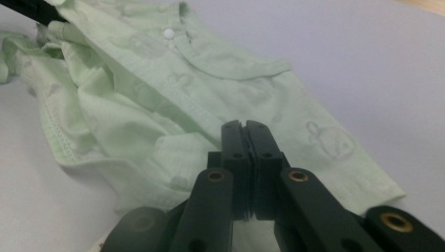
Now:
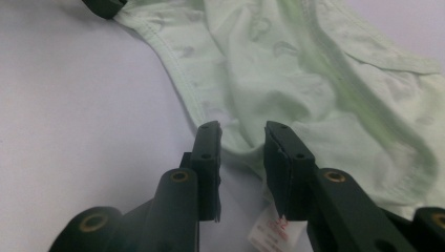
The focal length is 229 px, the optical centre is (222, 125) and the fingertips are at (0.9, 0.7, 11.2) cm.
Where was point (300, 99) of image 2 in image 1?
[155, 126]
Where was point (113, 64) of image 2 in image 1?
out of view
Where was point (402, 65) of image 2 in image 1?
[255, 72]
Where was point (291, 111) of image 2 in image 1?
[151, 138]
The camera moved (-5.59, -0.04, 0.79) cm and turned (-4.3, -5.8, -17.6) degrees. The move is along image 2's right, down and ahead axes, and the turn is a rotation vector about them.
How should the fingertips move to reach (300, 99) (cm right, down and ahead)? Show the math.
Match in image 1: (155, 126)
Lens distortion: small
With the camera's turn undone = (155, 126) rotated by (4.3, 5.8, 17.6) degrees = (184, 93)
Disparity in x = 184 − 300 = -116 px
Pixels from centre = 184 − 222 = -38 px
Depth = (focal length × move right − pixels from centre × move ahead) ÷ disparity = (229 × (-5.59) − (-38) × 0.79) ÷ (-116) = (-1280.11 − (-30.02)) ÷ (-116) = -1250.09 ÷ (-116) = 10.8 cm
Right of the camera = (x − centre x) × depth ÷ focal length = (300 − 222) × 10.8 ÷ 229 = 3.7 cm
Down from the camera = (y − centre y) × depth ÷ focal length = (99 − 125) × 10.8 ÷ 229 = -1.2 cm
From the fingertips = (right, down, depth) − fingertips = (3.7, -1.2, 10.8) − (0.9, 0.7, 11.2) = (2.8, -1.9, -0.4) cm
If I closed now, would that point be between the fingertips? no
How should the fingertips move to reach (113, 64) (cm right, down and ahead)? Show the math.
Match in image 1: out of view, so can't triangulate
Estimated depth ≈ 13.9 cm
Right of the camera = (x − centre x) × depth ÷ focal length = (113 − 222) × 13.9 ÷ 229 = -6.6 cm
Down from the camera = (y − centre y) × depth ÷ focal length = (64 − 125) × 13.9 ÷ 229 = -3.7 cm
From the fingertips = (right, down, depth) − fingertips = (-6.6, -3.7, 13.9) − (0.9, 0.7, 11.2) = (-7.5, -4.4, 2.7) cm
If I closed now, would that point be between the fingertips? no
